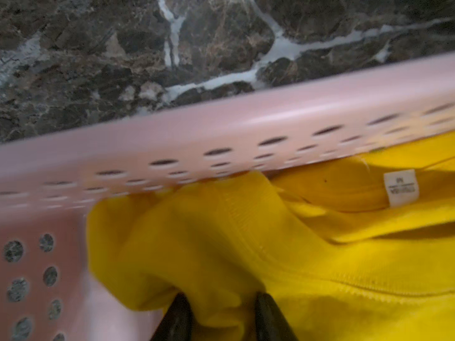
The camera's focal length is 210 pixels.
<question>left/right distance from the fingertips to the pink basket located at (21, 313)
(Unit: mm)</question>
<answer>left: 81 millimeters</answer>
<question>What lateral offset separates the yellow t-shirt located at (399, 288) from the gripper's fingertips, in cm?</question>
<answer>right: 7.2 centimeters</answer>
